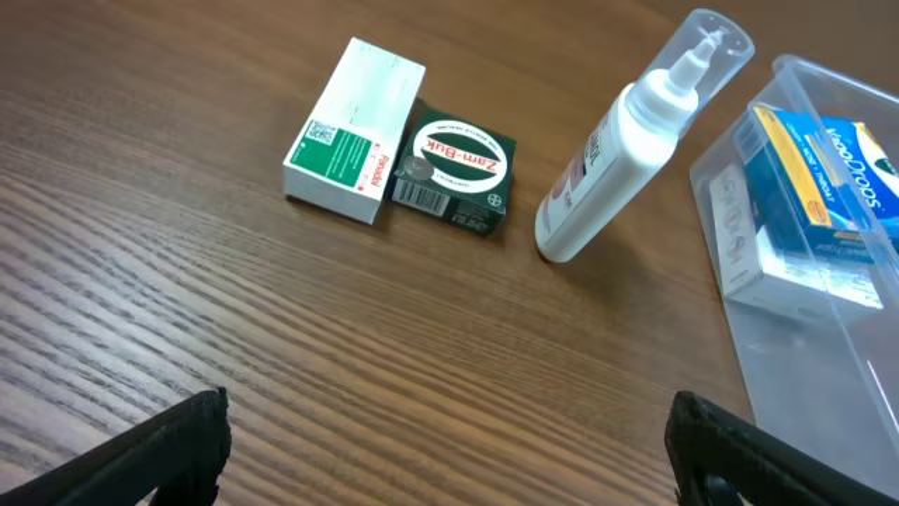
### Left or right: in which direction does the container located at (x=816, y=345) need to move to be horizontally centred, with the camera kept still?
left

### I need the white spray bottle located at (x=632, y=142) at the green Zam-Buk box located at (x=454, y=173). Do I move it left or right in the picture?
left

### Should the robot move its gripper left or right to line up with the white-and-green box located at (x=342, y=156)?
left

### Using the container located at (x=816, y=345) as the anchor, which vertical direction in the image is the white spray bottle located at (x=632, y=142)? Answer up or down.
up

